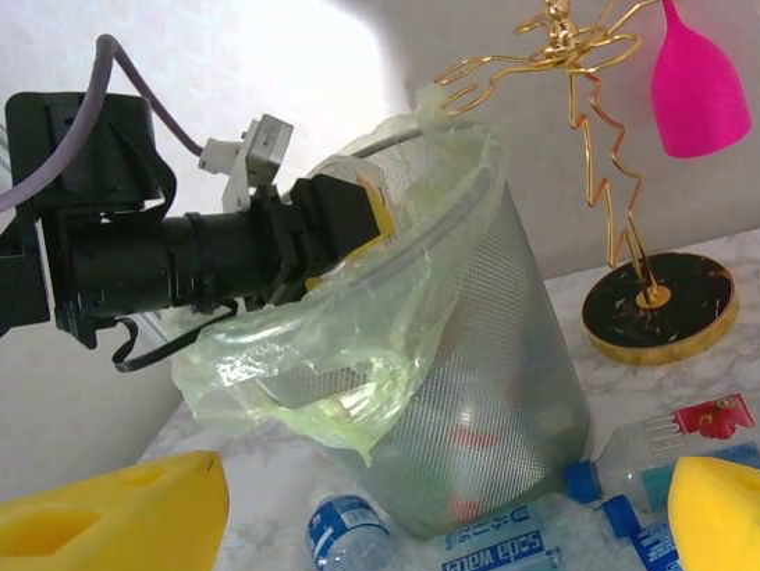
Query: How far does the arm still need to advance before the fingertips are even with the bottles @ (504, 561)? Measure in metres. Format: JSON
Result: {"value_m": 0.187}
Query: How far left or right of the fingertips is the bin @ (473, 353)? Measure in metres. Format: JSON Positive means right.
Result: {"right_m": 0.015}
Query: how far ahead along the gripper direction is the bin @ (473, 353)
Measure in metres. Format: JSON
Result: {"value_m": 0.227}
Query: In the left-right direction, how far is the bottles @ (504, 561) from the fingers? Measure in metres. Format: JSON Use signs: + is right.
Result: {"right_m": 0.038}
